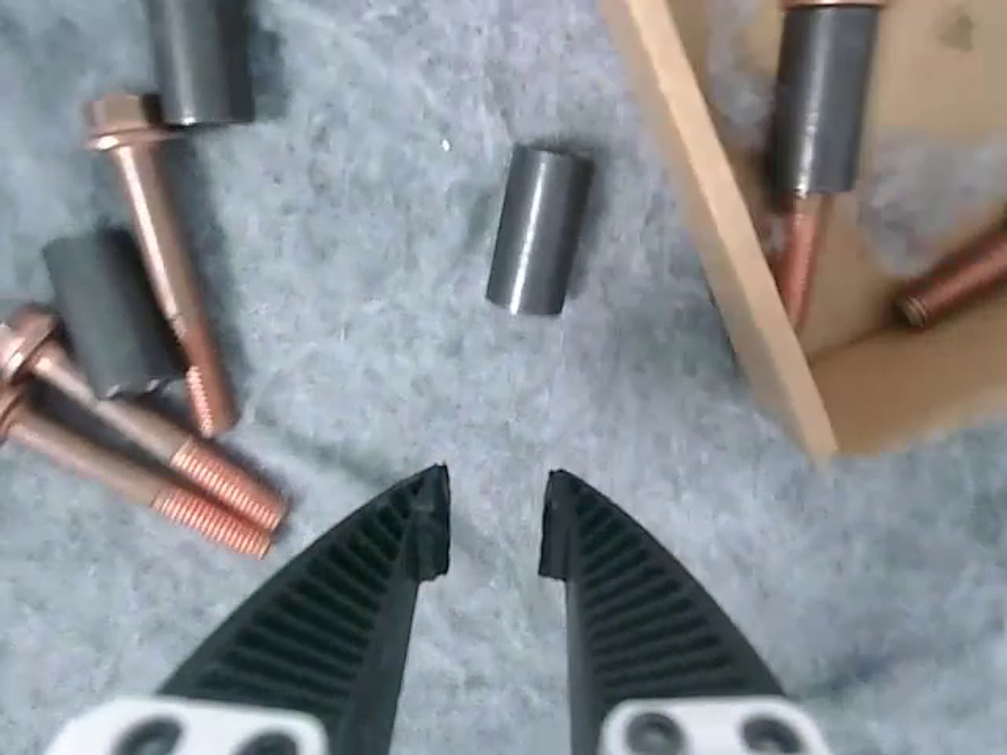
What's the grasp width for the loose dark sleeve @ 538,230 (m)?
0.018
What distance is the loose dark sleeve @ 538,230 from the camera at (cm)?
15.4
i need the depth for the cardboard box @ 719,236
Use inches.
5.1
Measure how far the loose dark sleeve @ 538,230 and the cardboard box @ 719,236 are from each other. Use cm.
4.0
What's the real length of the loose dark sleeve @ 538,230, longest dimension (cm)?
3.6
